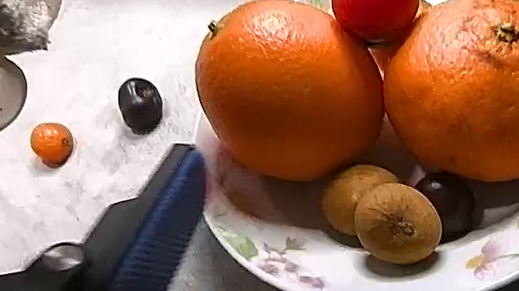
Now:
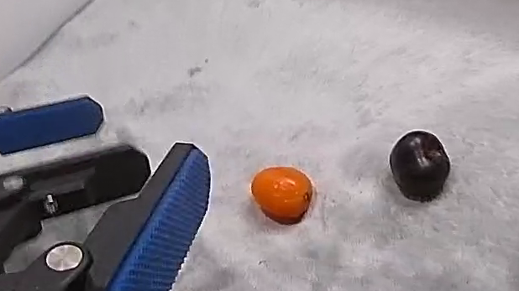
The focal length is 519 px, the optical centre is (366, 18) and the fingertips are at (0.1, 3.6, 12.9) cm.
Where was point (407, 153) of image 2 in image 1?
[126, 95]
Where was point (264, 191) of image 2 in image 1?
[36, 143]
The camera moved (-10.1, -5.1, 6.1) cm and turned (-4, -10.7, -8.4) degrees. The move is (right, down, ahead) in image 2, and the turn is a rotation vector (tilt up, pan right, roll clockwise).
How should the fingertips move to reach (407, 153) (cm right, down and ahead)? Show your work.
Match in image 1: (126, 95)
Lens distortion: too large to triangulate
Depth: about 21.6 cm
Right of the camera: about 1.7 cm
Down from the camera: about 5.8 cm
Offset = (right, down, depth) - fingertips = (1.7, 5.8, 21.6) - (0.1, 3.6, 12.9) = (1.6, 2.2, 8.7) cm
Between the fingers? no
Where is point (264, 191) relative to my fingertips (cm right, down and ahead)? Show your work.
Match in image 1: (36, 143)
Lens distortion: noticeable, but triangulation still works here
Corrected for the turn = (36, 143) rotated by (4, 10.7, 8.4) degrees = (151, 58)
Disparity in y = 58 - 191 = -133 px
Pixels from centre = 58 - 18 = 40 px
Depth = (focal length * move down - pixels from centre * move ahead) / disparity = (519 * (-5.1) - 40 * 6.1) / (-133) = (-2646.9 - 244) / (-133) = -2890.9 / (-133) = 21.7 cm
Right of the camera: about -4.5 cm
Down from the camera: about 7.7 cm
Offset = (right, down, depth) - fingertips = (-4.5, 7.7, 21.7) - (0.1, 3.6, 12.9) = (-4.6, 4.1, 8.8) cm
Between the fingers? no
